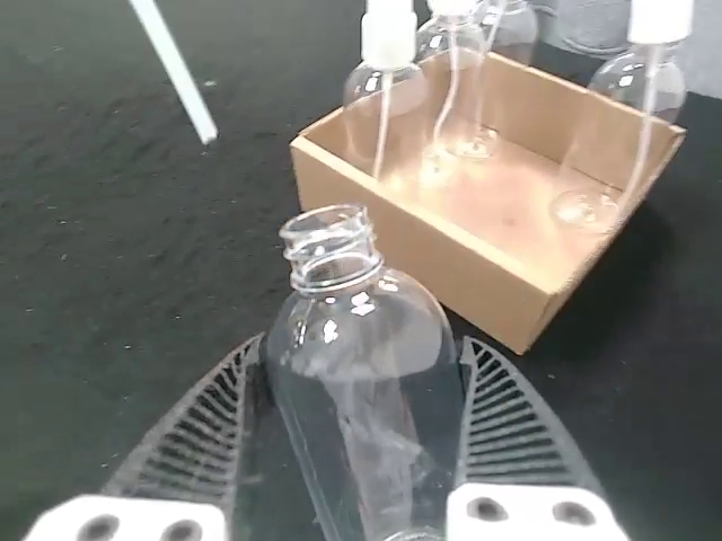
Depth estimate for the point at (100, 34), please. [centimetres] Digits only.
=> 43.8
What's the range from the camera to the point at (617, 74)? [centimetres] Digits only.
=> 24.3
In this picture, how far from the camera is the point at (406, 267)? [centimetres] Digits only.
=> 26.6
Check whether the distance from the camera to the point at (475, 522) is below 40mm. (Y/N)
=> N
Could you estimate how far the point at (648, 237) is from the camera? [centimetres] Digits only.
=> 29.8
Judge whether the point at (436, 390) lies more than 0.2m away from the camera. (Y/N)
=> N
